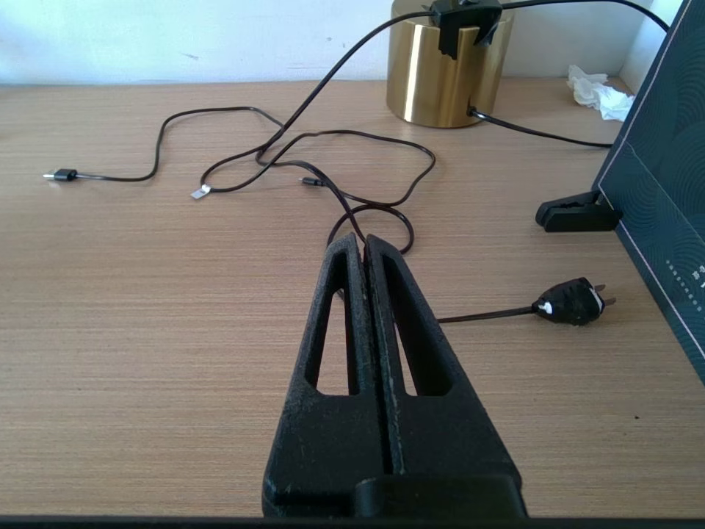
Which 3D move takes the black plug seen at <572, 303> to the connector seen at <63, 175>, stated as camera left/right, up/down and forward/back distances? (Unit: meters) Answer: left by 0.436 meters, up by 0.117 meters, forward by 0.121 meters
Does the black plug seen at <572, 303> measure wider than 0.01 meters? (Y/N) Answer: Y
